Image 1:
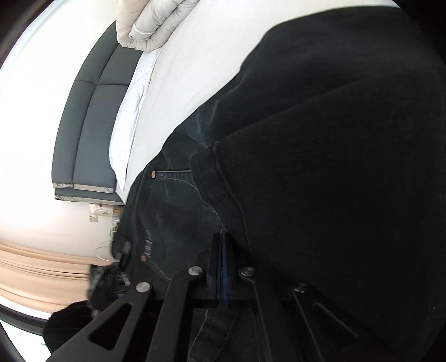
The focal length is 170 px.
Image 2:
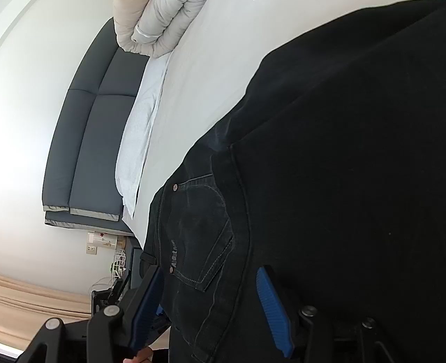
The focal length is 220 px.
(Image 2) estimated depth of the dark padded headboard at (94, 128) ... 130.1 centimeters
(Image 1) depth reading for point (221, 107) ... 13.8 centimeters
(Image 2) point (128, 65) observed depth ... 141.8 centimeters
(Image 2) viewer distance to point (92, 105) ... 131.8 centimeters
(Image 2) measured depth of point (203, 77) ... 40.4 centimeters
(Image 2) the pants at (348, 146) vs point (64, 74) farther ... Point (64, 74)
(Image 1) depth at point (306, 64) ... 8.3 centimeters
